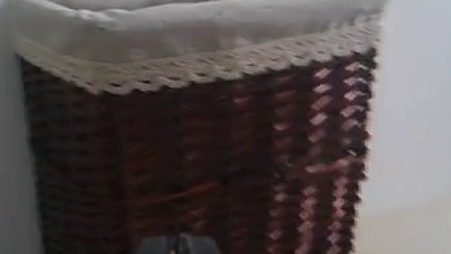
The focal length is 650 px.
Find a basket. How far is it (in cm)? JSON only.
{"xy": [196, 103], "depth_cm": 53.0}
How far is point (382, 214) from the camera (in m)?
0.990
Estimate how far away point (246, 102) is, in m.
0.549
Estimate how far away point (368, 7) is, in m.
0.582
